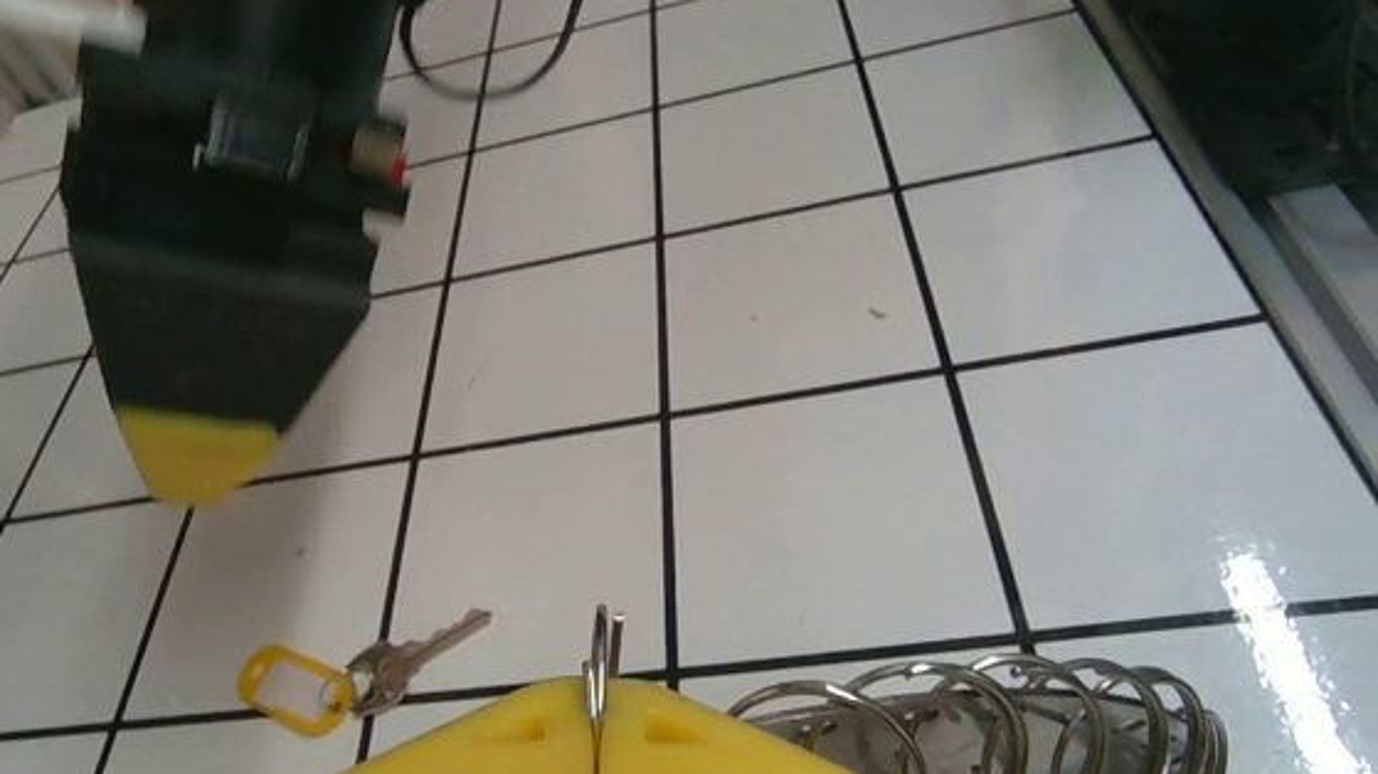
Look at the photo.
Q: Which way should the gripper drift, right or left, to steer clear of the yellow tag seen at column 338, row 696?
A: Right.
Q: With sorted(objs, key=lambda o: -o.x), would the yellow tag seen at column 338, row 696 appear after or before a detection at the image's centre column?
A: After.
